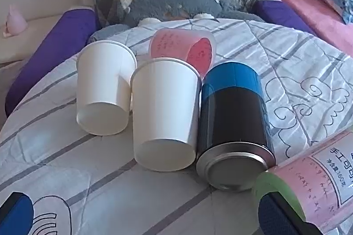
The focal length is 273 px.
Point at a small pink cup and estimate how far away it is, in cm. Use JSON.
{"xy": [185, 45], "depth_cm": 30.9}
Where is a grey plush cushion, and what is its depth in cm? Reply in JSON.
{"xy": [172, 1], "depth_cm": 87.1}
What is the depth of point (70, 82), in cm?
36.9
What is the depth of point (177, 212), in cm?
21.0
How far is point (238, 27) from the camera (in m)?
0.442
